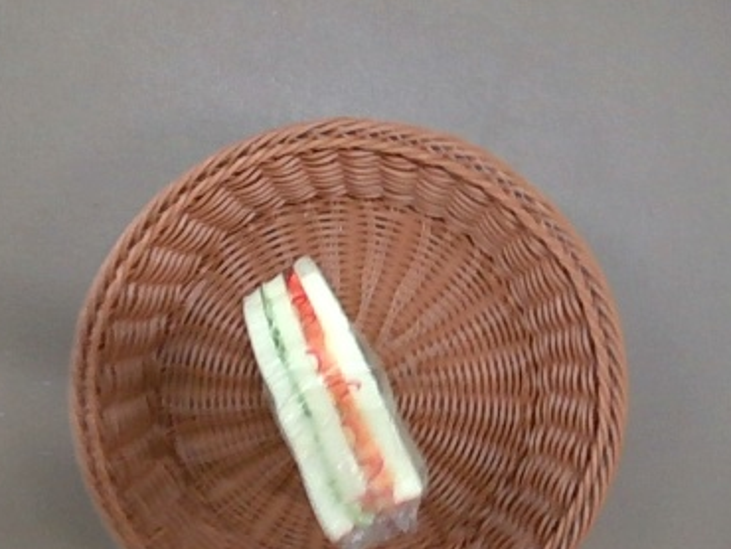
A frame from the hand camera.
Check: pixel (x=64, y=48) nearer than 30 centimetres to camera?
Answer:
No
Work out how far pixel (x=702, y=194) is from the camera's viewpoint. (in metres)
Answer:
Depth: 0.458 metres.
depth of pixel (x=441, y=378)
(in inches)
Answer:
17.2 inches, roughly.
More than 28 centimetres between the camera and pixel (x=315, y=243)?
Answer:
Yes
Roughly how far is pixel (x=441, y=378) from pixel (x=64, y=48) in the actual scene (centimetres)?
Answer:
28.4 centimetres
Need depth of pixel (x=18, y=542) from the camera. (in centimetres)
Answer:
I'd estimate 44.9 centimetres.
